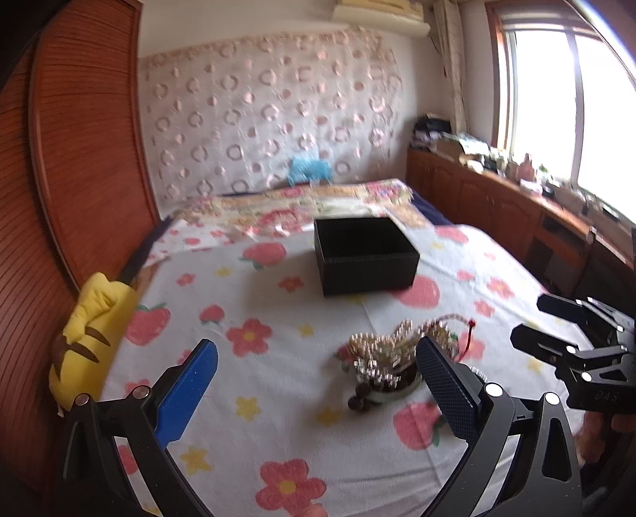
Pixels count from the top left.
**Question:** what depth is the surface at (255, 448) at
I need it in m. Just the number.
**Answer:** 0.163

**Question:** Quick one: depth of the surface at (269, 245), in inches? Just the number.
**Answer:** 17.1

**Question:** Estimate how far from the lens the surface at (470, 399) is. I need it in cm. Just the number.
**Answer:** 6.0

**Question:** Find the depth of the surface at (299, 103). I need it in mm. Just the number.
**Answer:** 1705

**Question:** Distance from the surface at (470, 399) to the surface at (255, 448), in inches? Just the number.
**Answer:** 7.1

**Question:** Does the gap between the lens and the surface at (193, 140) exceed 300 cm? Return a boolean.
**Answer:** False

